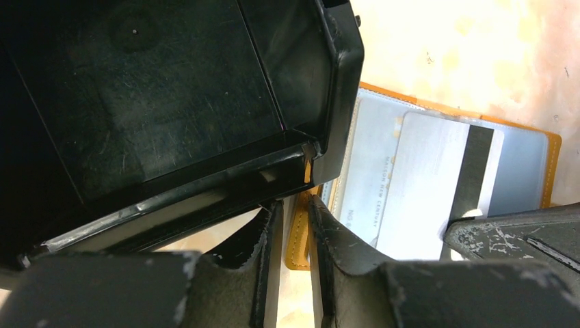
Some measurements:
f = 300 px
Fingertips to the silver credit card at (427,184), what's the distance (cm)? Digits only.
8.3
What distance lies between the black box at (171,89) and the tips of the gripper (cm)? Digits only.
8.0
